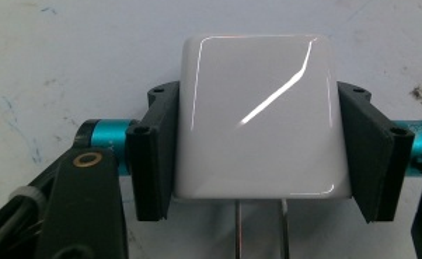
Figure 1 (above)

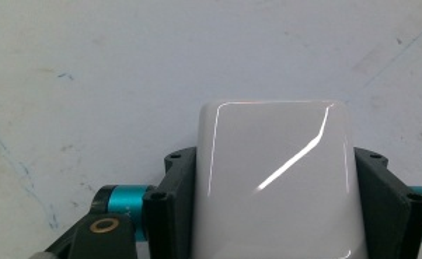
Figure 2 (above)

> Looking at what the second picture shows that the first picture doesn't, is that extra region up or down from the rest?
up
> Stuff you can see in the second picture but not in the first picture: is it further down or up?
up
